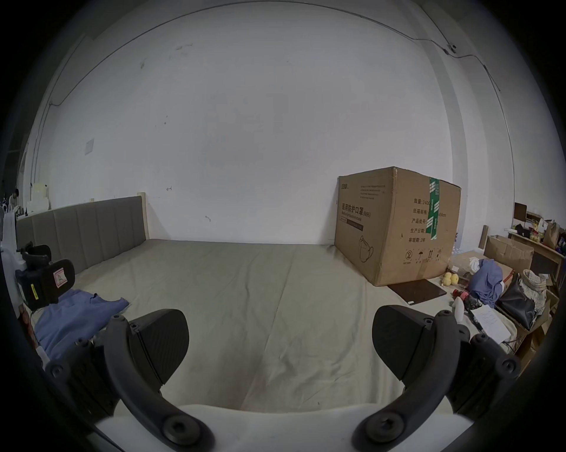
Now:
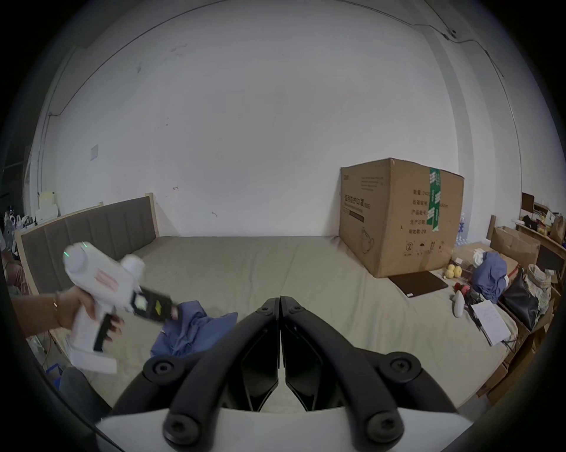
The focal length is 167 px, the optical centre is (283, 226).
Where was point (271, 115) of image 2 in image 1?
[271, 120]
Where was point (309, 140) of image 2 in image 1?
[307, 148]
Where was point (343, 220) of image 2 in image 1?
[339, 229]
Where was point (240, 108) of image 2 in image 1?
[240, 111]
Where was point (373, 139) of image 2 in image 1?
[370, 149]
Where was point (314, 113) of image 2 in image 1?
[314, 121]
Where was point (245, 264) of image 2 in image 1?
[239, 271]
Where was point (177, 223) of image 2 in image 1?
[168, 226]
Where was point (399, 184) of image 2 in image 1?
[400, 193]
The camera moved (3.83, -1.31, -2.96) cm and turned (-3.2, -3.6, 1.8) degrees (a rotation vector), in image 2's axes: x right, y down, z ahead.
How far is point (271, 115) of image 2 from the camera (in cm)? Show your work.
Match in image 1: (271, 120)
Lens distortion: too large to triangulate
Depth: about 99.4 cm
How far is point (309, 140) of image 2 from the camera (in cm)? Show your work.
Match in image 1: (307, 148)
Lens distortion: too large to triangulate
Depth: about 104.3 cm
